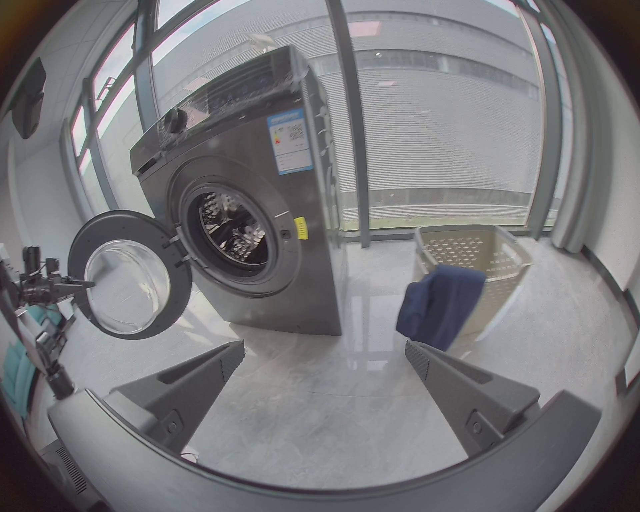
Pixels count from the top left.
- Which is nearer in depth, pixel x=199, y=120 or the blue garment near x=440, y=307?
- pixel x=199, y=120
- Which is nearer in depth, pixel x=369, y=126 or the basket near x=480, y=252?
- the basket near x=480, y=252
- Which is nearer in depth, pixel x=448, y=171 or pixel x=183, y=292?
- pixel x=183, y=292
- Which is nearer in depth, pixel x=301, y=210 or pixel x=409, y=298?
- pixel x=301, y=210
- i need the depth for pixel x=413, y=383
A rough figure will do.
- 441 millimetres
